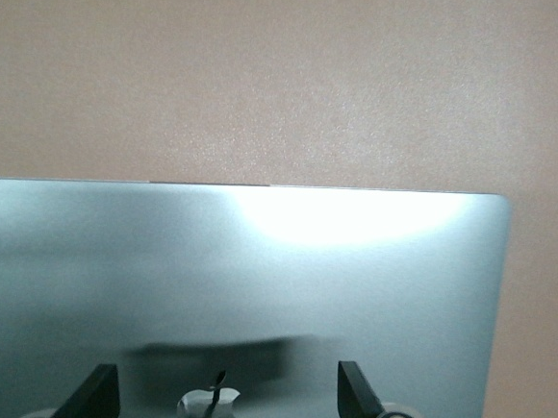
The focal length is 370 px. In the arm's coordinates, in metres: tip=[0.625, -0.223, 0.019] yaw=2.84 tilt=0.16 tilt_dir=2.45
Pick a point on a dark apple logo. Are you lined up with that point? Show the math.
Dark apple logo: pixel (210, 415)
Where the gripper would land: (227, 353)
Error right in the picture ≈ -0.009 m
Error up in the picture ≈ -0.031 m
Picture right, in the arm's axes = (cos(yaw), sin(yaw)) = (cos(2.84), sin(2.84)) = (-0.955, 0.297)
Picture up, in the arm's axes = (-sin(yaw), cos(yaw)) = (-0.297, -0.955)
Move = error right · picture right + error up · picture up = -0.009 · (-0.955, 0.297) + (-0.031) · (-0.297, -0.955) = (0.018, 0.027) m
New position = tip + move = (0.625, -0.223) + (0.018, 0.027) = (0.643, -0.196) m
Distance to move = √(0.018² + 0.027²) = 0.032 m
Lined up (within 0.02 m)? 0.032 ≥ 0.02, so no
